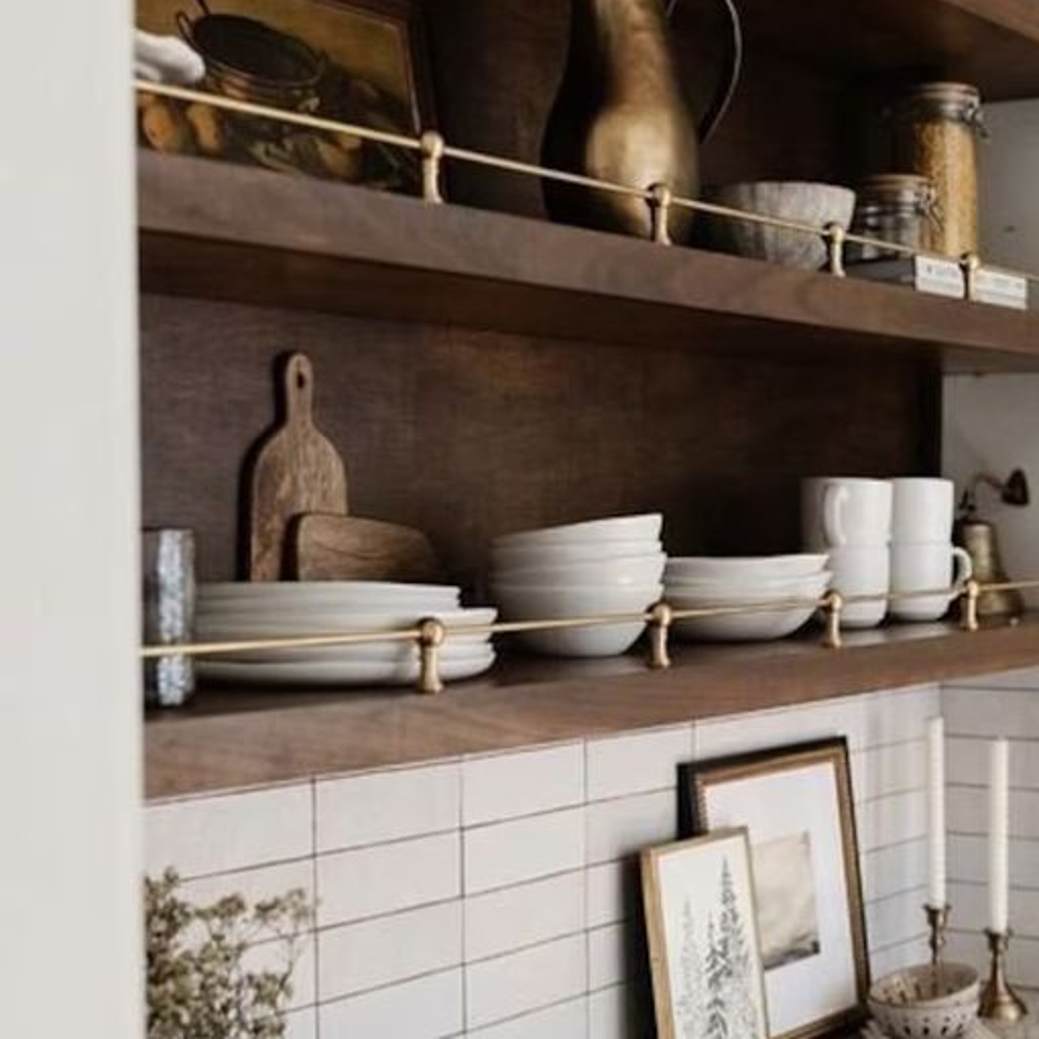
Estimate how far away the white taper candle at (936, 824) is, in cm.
245.1
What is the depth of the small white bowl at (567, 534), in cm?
171.3
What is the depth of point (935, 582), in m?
2.28
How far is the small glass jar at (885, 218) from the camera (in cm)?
222.5
